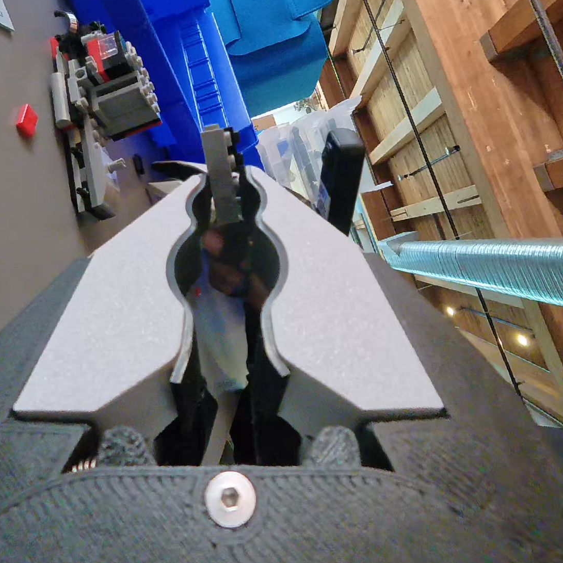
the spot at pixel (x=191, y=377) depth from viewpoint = 3 inches
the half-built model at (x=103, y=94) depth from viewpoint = 8 inches
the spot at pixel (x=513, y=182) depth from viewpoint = 150 inches
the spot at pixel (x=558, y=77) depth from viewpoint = 138 inches
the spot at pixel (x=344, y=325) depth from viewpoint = 3 inches
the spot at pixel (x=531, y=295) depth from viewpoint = 131 inches
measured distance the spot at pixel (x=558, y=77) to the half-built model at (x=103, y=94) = 171 inches
